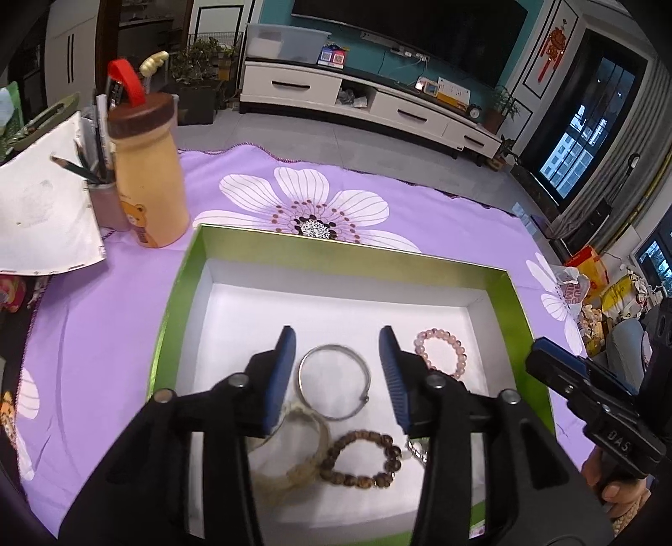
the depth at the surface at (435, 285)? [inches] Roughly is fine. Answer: Somewhere near 9 inches.
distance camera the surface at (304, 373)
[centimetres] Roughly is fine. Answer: It's 19 centimetres away.
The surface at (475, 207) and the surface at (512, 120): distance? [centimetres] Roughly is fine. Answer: Looks like 227 centimetres.
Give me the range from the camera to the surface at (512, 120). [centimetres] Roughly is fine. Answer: About 171 centimetres.
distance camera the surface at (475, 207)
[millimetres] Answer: Looks like 439 millimetres.
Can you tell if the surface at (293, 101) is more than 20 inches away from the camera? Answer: Yes
